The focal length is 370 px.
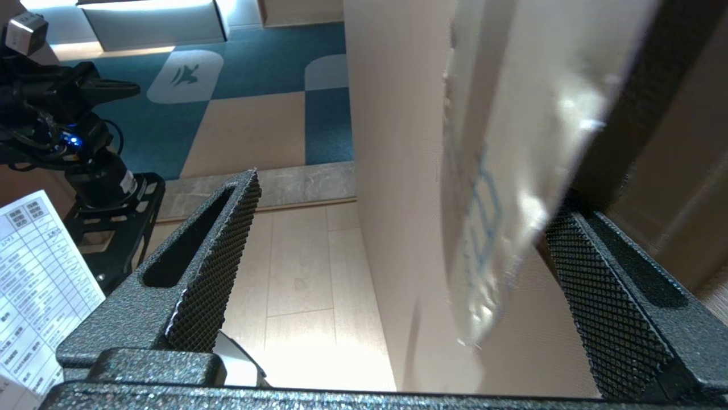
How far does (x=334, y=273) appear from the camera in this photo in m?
1.181

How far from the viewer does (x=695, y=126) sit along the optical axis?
0.074 metres

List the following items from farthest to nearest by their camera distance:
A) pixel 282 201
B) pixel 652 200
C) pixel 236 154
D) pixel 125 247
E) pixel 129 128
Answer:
pixel 129 128
pixel 236 154
pixel 282 201
pixel 125 247
pixel 652 200

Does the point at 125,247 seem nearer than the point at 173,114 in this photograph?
Yes

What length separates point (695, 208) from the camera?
78mm

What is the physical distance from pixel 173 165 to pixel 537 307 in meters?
1.773

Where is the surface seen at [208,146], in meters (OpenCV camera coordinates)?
(-0.752, -0.287, 1.749)

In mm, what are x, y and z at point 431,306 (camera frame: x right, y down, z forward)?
(69, 105, 384)

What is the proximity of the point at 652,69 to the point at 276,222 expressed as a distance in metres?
1.332

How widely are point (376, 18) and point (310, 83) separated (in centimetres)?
178.9

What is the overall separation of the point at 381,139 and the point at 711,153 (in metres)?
0.503

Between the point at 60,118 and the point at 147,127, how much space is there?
1622 millimetres

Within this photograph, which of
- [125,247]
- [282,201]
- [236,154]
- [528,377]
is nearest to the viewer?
[528,377]

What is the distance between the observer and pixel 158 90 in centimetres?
225.4

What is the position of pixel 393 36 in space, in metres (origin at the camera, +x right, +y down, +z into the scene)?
(0.029, -0.178, 0.382)

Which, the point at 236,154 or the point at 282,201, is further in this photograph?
the point at 236,154

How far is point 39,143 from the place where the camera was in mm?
530

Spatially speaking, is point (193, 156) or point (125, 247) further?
point (193, 156)

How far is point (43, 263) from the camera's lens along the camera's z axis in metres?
0.395

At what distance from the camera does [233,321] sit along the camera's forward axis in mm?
1081

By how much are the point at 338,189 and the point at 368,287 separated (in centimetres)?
46.5

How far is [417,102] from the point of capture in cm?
32.8

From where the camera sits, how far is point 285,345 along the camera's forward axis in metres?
1.016
